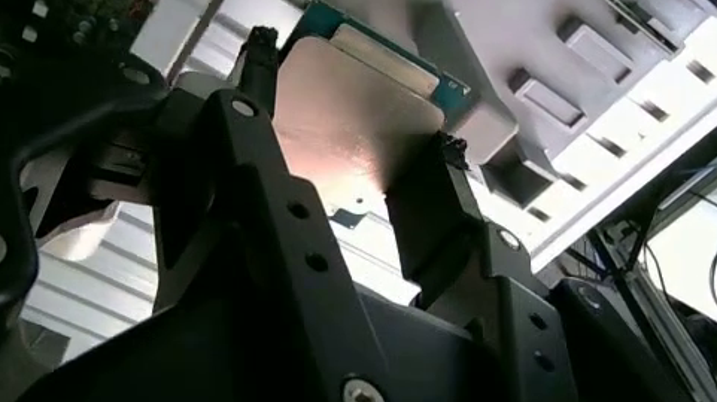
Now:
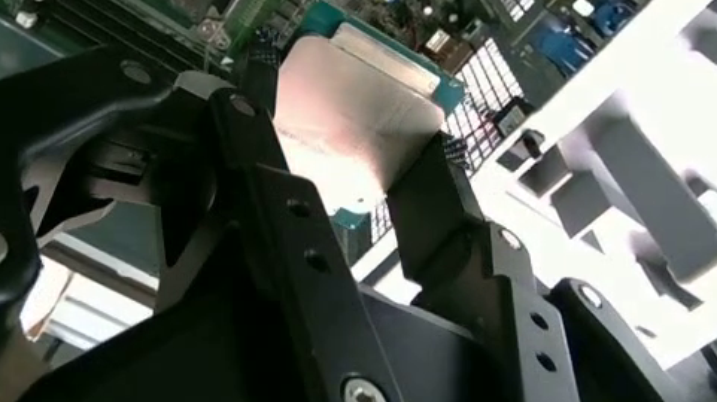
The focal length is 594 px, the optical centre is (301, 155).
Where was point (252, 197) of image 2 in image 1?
on the gripper
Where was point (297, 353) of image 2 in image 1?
on the gripper
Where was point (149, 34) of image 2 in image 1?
out of view
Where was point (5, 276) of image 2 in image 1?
on the gripper
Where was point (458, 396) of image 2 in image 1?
on the gripper
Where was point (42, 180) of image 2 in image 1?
on the gripper
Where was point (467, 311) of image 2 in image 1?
on the gripper
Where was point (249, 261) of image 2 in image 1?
on the gripper
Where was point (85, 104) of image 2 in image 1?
on the gripper
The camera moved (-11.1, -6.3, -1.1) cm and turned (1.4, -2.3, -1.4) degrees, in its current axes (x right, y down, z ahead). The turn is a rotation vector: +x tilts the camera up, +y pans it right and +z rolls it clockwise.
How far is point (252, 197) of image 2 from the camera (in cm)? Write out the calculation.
Match in image 1: it moves with the camera, so can't triangulate
Depth by eye ≈ 8.5 cm
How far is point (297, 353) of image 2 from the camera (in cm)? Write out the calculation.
Match in image 1: it moves with the camera, so can't triangulate
Depth by eye ≈ 6.5 cm
